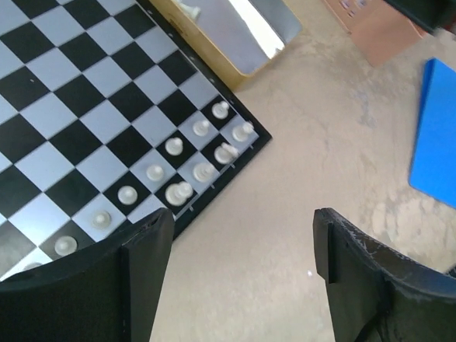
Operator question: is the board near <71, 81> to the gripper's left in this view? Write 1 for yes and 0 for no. 1
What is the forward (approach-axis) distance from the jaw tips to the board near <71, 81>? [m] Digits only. 0.178
